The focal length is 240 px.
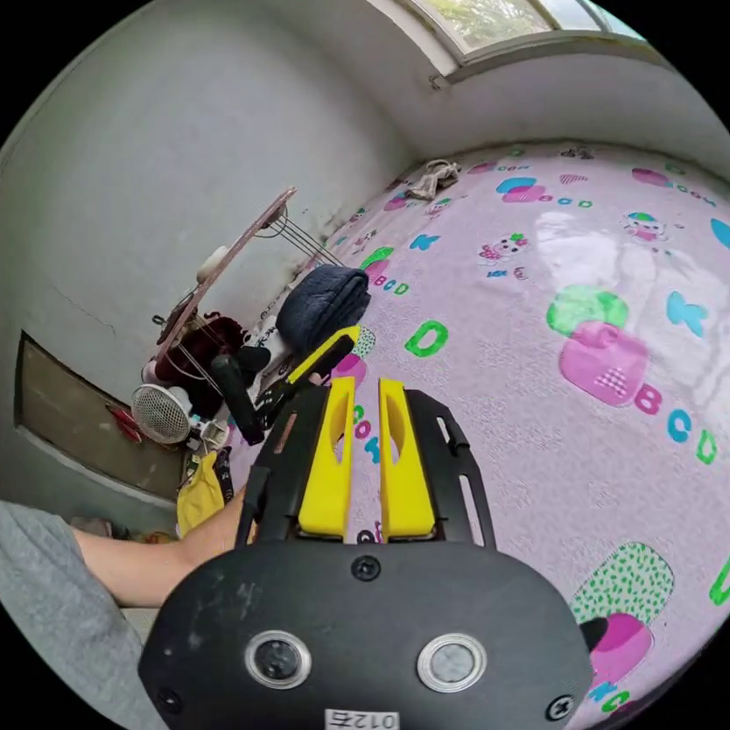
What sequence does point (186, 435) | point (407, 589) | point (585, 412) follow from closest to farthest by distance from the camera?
point (407, 589)
point (585, 412)
point (186, 435)

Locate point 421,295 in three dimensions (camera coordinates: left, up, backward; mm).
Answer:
(-180, 224, -757)

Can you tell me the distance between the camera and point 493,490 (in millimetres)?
351

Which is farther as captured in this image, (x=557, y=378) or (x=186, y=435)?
(x=186, y=435)

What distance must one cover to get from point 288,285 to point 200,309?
69.8 centimetres

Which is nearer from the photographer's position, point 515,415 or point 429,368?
point 515,415

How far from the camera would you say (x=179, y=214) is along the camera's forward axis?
1.204 metres

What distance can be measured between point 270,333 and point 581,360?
3.564 feet

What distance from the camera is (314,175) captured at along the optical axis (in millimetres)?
1522

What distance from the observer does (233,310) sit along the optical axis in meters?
1.700

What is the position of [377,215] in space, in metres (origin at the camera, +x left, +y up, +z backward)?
(-0.085, 1.024, -1.508)

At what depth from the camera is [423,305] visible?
0.727 meters

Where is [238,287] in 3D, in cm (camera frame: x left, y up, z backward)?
(94.6, 58.6, -164.9)

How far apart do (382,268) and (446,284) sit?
390 millimetres

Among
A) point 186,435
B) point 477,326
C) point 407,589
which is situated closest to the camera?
point 407,589

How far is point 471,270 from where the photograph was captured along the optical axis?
2.235 ft

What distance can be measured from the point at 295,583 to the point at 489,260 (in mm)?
816

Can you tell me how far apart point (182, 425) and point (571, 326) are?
4.698 ft

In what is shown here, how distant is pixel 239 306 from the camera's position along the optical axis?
5.629ft

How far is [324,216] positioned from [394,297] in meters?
1.345

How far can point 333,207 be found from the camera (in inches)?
67.31

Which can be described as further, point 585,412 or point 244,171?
point 244,171

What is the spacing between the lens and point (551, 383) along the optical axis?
38.2 cm
